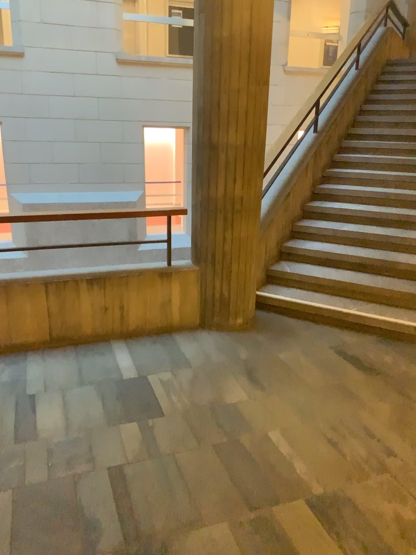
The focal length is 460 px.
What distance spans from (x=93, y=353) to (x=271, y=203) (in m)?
2.19

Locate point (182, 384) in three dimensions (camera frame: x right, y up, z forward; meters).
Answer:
(-0.16, -0.69, 2.84)

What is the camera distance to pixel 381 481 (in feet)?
6.84

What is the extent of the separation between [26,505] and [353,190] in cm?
424

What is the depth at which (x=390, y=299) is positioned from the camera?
3.78m

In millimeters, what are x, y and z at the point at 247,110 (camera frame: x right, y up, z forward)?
(271, 1091, 3131)

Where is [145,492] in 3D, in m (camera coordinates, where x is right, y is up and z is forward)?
(-0.27, -0.95, 1.98)

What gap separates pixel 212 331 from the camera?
141 inches

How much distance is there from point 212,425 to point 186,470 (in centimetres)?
37

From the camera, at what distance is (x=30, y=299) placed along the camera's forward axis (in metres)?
3.17

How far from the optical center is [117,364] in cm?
306

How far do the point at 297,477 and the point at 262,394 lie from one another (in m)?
0.68

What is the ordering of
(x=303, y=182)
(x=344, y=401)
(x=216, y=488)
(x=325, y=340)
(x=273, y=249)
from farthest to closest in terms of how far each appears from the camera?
(x=303, y=182)
(x=273, y=249)
(x=325, y=340)
(x=344, y=401)
(x=216, y=488)

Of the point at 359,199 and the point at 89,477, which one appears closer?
the point at 89,477

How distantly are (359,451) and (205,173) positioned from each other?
2014 millimetres

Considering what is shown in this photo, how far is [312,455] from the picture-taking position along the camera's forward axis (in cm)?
223

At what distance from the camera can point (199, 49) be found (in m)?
3.03

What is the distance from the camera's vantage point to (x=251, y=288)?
359cm

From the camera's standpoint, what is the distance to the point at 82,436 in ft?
7.61

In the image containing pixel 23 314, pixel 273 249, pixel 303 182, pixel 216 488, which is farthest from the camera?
pixel 303 182

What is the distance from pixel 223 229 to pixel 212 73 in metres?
1.07

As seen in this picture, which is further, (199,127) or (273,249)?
(273,249)
